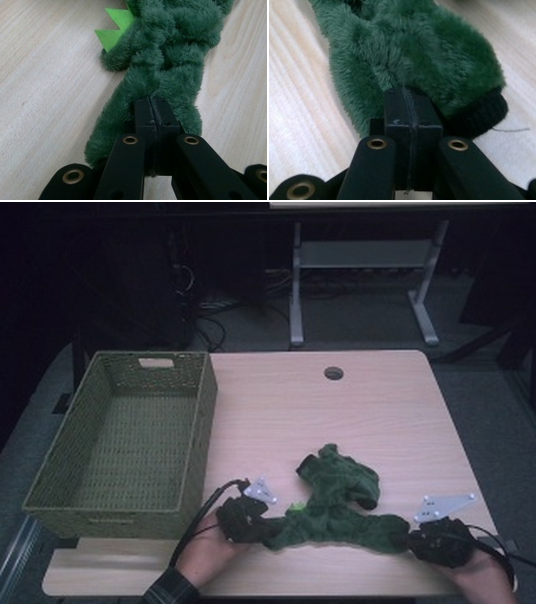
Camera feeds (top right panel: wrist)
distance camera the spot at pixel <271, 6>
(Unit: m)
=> 0.141 m
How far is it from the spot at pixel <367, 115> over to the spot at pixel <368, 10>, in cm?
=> 4.8 cm
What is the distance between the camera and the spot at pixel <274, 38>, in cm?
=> 13.3 cm
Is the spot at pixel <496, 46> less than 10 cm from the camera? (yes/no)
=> No
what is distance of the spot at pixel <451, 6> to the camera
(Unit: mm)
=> 137 mm
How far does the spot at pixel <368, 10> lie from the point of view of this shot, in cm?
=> 10.4 cm
